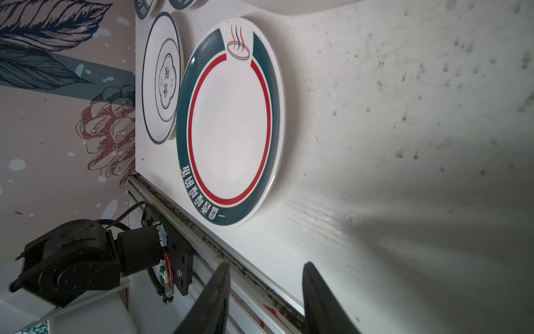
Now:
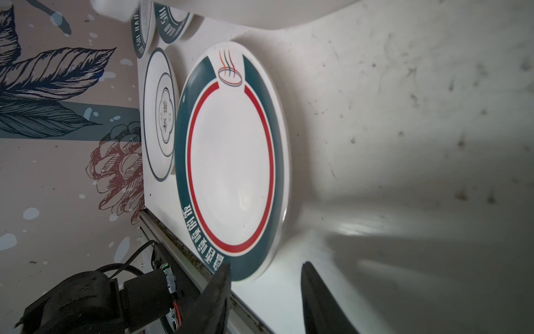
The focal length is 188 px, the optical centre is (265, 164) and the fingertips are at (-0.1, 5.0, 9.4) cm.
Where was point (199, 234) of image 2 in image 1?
[196, 191]
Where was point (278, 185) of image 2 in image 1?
[273, 147]
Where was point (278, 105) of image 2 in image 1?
[280, 79]
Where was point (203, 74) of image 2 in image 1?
[212, 45]
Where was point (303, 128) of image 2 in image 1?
[297, 101]
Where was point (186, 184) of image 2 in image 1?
[186, 147]
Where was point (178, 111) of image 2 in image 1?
[184, 76]
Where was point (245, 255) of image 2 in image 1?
[236, 207]
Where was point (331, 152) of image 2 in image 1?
[317, 122]
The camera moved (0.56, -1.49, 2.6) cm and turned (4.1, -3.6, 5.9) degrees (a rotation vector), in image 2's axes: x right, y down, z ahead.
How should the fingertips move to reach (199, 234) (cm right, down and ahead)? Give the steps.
Same point in image 1: (196, 191)
Lens distortion: small, but non-square pixels can throw off triangulation
Estimated depth ≈ 19.6 cm
Right of the camera ≈ -6.9 cm
Down from the camera ≈ 6.9 cm
From the fingertips = (right, down, depth) - fingertips = (-6.9, 6.9, 19.6) - (-0.1, 5.0, 9.4) = (-6.8, 1.9, 10.2) cm
If I closed now, would that point be between the fingertips? no
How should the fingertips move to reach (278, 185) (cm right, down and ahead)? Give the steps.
Same point in image 1: (273, 147)
Lens distortion: small, but non-square pixels can throw off triangulation
Estimated depth ≈ 10.9 cm
Right of the camera = (x - centre x) * depth / focal length = (278 - 265) * 10.9 / 188 = 0.8 cm
Down from the camera = (y - centre y) * depth / focal length = (185 - 164) * 10.9 / 188 = 1.2 cm
From the fingertips = (right, down, depth) - fingertips = (0.8, 1.2, 10.9) - (-0.1, 5.0, 9.4) = (0.9, -3.8, 1.5) cm
If I closed now, would that point be between the fingertips? no
